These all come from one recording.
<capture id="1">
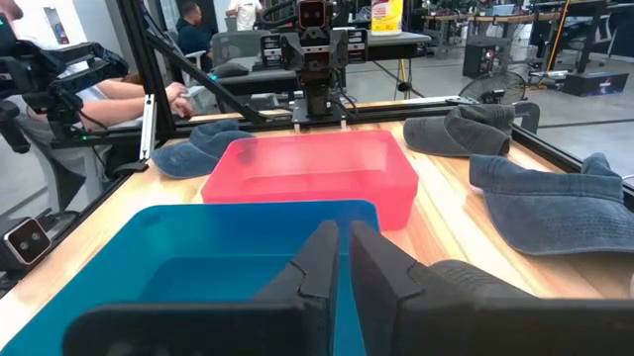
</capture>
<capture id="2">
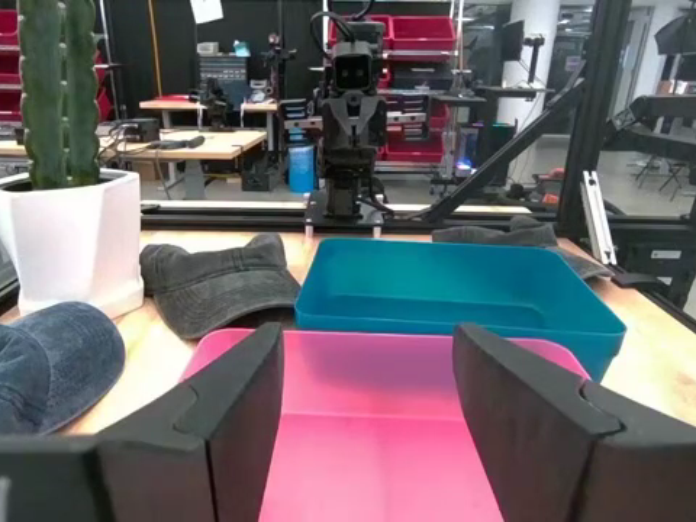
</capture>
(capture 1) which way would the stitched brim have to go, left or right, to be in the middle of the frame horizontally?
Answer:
left
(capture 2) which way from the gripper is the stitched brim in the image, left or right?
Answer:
left
